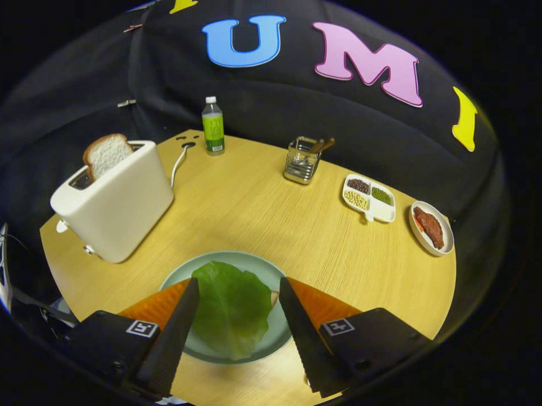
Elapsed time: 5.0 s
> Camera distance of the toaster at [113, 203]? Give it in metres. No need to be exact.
0.21 metres
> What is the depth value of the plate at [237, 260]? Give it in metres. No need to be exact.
0.28 metres
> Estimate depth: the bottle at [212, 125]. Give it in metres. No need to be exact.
0.49 metres
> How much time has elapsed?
5.0 s
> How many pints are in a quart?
2 pints
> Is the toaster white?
Yes, it is.
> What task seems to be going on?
Preparing food
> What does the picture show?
A two-fingered gripper reaches over a plate with a green leaf on a wooden table, with a toaster, a bottle and small dishes of food around it.
